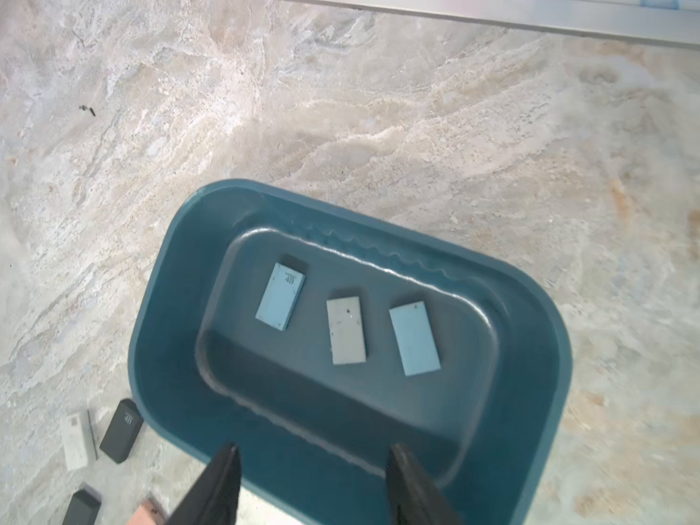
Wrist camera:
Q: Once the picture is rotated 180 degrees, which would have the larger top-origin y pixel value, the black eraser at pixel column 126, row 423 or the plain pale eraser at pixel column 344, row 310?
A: The plain pale eraser
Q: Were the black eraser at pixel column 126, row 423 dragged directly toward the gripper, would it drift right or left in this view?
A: Right
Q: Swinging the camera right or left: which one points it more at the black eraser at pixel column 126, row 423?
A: Left
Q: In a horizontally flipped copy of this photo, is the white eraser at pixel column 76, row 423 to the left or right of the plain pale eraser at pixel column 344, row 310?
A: Right
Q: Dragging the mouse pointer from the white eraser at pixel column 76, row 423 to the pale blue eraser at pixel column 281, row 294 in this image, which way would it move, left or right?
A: Right
